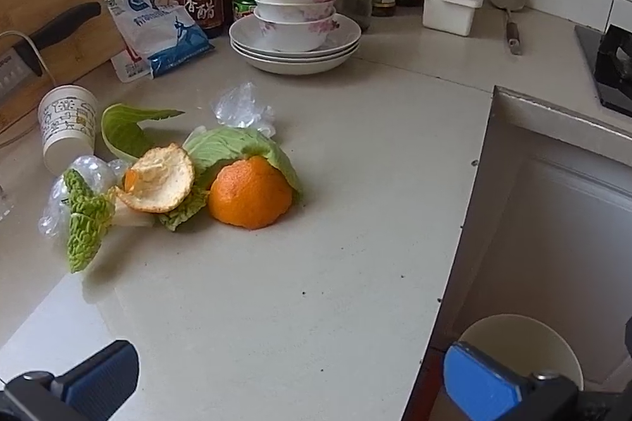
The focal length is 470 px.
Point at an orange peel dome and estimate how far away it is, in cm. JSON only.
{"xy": [251, 193], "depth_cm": 38.6}
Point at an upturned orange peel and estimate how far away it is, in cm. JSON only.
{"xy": [160, 182], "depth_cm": 39.3}
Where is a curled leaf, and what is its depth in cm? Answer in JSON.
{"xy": [130, 126], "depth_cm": 48.4}
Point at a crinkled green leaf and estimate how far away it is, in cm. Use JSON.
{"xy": [85, 220], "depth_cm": 34.8}
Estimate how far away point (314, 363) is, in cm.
30.9
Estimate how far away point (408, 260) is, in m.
0.375
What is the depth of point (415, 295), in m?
0.349
